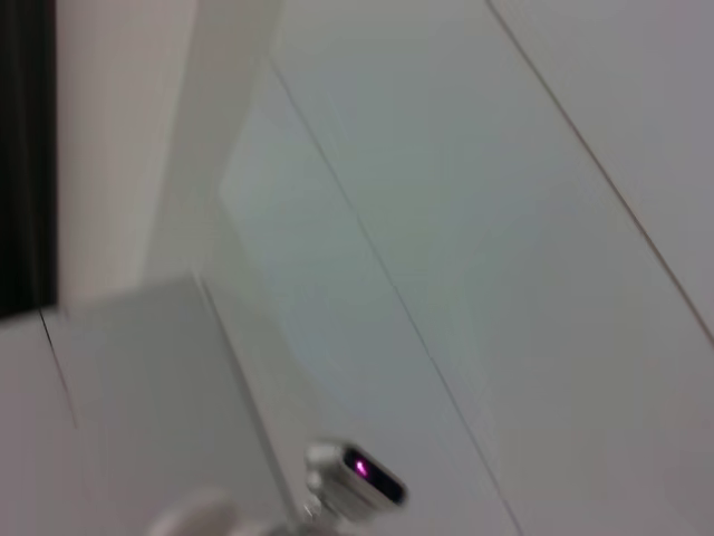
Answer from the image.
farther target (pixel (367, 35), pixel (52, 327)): Pixel (52, 327)
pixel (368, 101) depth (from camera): 0.85 m
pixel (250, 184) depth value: 1.25 m
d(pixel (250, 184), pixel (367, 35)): 0.51 m
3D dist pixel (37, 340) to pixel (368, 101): 1.15 m
